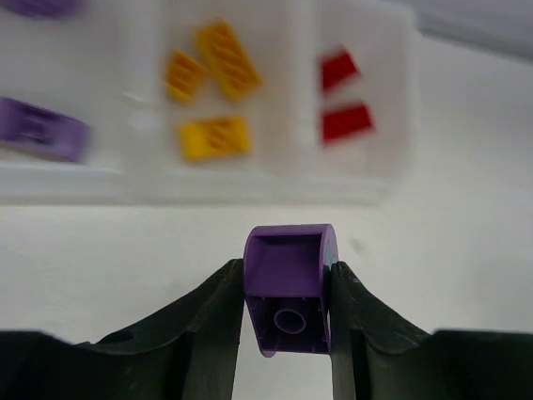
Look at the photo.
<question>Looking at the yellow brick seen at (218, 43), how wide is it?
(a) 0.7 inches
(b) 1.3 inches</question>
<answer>b</answer>
